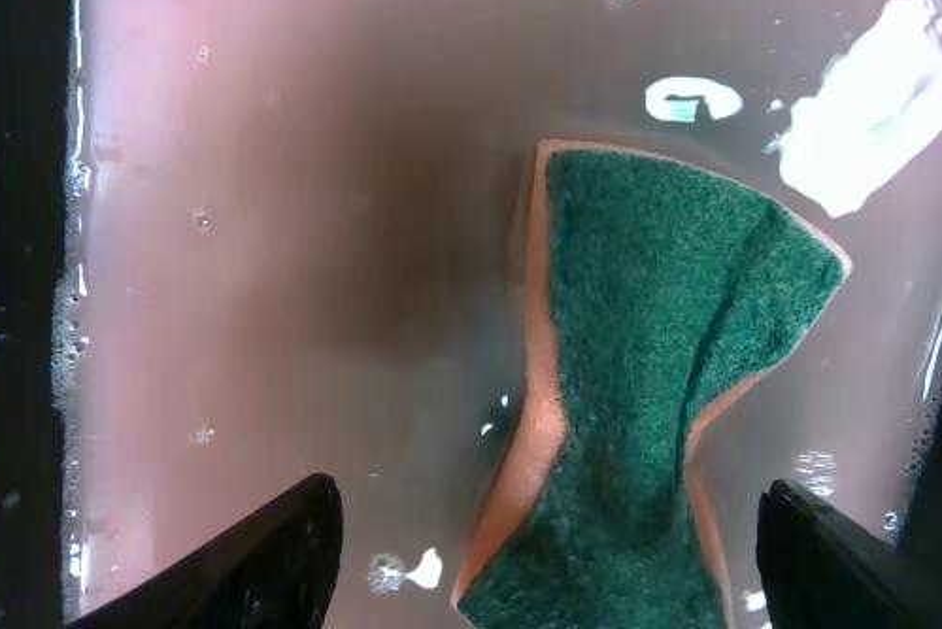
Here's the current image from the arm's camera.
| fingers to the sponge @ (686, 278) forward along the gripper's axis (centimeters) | 0.8 |
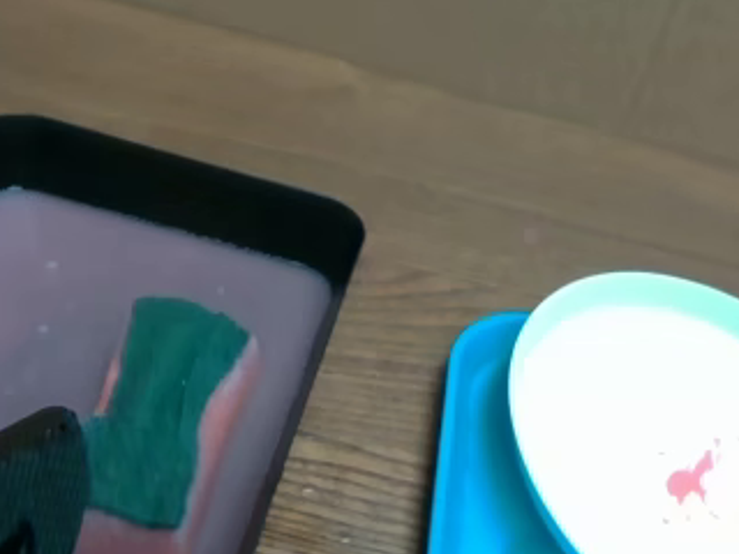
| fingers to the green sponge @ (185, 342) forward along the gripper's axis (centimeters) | 14.8 |
